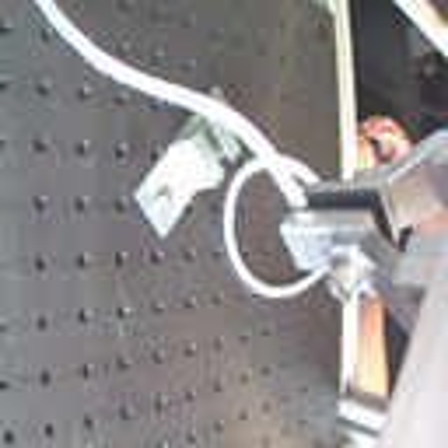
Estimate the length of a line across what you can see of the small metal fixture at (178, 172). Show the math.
Physical size ≈ 3.1 cm
Endpoints: (159, 158), (201, 189)
Size in the image = √((201 − 159)² + (189 − 158)²) = 52 px
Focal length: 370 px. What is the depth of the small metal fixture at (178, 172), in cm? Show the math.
Depth = focal length × physical size ÷ size in the image = 370 × 3.1 ÷ 52 = 22.1 cm
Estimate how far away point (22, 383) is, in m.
0.179
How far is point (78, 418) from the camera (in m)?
0.198
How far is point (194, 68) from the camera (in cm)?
25.0
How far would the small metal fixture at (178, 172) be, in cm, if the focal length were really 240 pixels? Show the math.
Depth = focal length × physical size ÷ size in the image = 240 × 3.1 ÷ 52 = 14.3 cm
